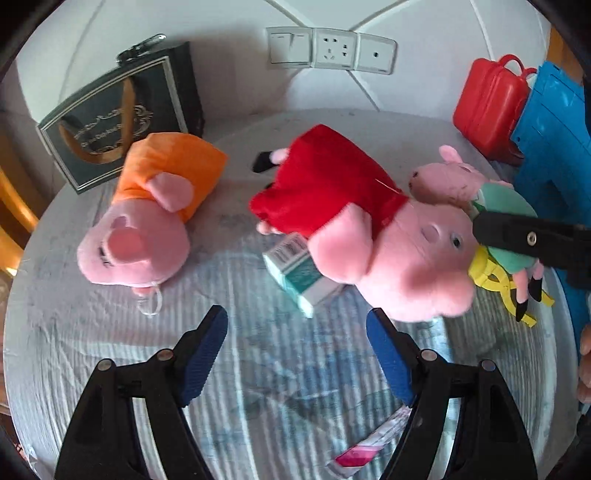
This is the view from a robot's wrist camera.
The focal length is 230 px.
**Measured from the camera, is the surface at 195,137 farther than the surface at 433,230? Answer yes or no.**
Yes

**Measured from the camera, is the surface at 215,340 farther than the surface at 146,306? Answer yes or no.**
No

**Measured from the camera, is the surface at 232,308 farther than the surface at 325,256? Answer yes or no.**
Yes

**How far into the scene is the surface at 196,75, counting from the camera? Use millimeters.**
279 millimetres.

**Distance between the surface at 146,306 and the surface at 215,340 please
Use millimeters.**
About 138 millimetres, straight-line.

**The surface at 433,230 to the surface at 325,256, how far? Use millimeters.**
About 77 millimetres apart.

